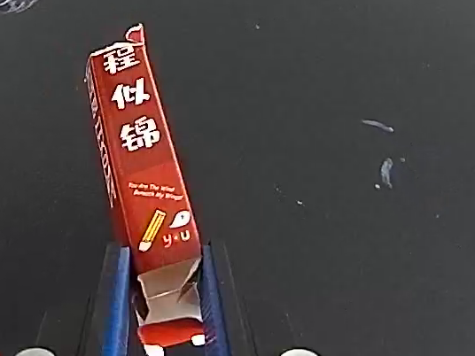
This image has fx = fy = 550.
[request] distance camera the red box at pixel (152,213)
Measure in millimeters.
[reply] 125 millimeters.
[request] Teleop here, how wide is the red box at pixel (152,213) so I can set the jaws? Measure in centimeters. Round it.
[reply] 2 centimeters.
